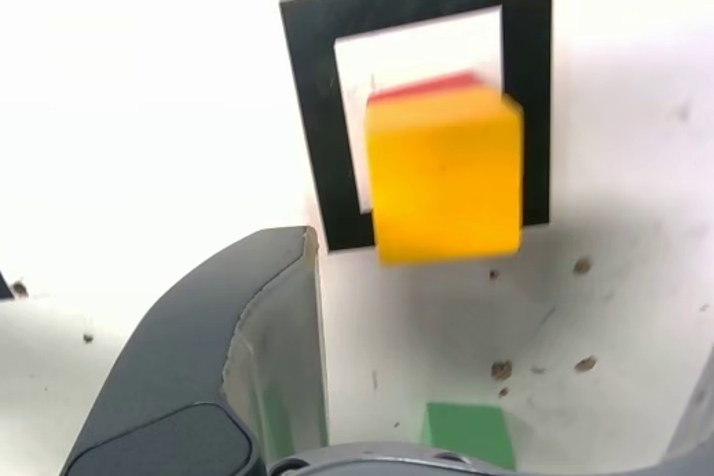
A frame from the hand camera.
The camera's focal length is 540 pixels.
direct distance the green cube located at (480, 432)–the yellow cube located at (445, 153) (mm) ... 176
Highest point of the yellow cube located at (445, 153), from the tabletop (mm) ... 83
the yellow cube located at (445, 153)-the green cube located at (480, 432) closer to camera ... yellow cube
